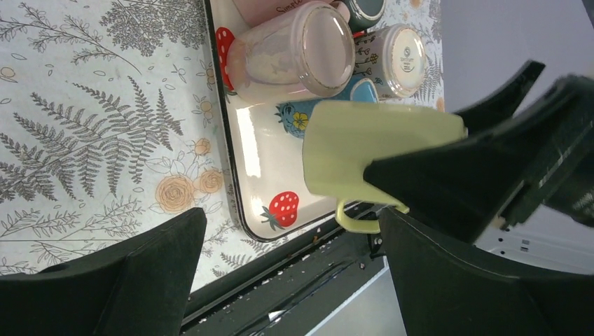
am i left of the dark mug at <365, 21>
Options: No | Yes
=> Yes
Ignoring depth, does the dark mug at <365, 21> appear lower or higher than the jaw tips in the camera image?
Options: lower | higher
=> higher
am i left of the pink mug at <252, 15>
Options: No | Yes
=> No
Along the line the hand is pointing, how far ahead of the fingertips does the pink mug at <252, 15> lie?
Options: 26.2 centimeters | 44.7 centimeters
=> 26.2 centimeters
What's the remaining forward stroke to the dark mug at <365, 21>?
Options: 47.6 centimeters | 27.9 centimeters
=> 27.9 centimeters
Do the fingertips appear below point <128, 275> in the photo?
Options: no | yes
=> no
